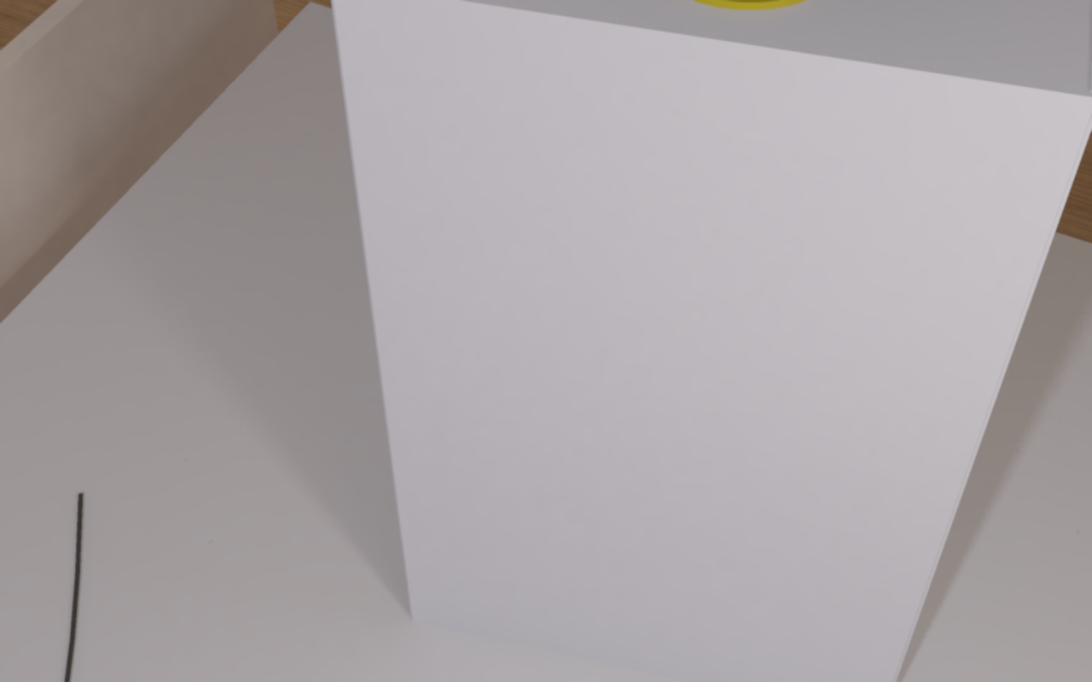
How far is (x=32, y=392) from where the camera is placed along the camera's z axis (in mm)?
1216

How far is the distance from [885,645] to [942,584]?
0.16 meters

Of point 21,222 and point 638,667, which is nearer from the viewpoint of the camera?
point 638,667

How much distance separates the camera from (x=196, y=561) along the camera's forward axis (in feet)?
3.65

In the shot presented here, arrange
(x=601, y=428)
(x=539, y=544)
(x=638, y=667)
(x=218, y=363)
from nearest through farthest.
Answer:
(x=601, y=428), (x=539, y=544), (x=638, y=667), (x=218, y=363)

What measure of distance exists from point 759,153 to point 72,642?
64.3cm

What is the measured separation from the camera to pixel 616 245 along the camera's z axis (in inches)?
29.51

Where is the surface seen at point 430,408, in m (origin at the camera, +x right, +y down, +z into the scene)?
(-0.067, 0.039, 0.887)

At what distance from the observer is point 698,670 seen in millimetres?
1034

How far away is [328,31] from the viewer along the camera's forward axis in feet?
4.99

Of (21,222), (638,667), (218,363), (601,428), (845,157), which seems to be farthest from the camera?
(21,222)

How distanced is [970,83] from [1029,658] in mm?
565

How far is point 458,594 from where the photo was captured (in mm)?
1037

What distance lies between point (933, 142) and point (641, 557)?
382 mm

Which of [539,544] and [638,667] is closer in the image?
[539,544]

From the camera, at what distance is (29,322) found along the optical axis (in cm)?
126.5

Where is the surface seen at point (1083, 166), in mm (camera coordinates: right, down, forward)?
(851, -277, 2420)

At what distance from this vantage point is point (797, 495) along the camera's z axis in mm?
863

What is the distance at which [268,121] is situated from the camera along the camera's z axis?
4.695 ft

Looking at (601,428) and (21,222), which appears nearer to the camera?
(601,428)

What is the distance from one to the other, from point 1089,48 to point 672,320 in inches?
9.55

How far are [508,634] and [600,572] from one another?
0.398ft

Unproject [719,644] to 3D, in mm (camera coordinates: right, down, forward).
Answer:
(114, 199, 1002)
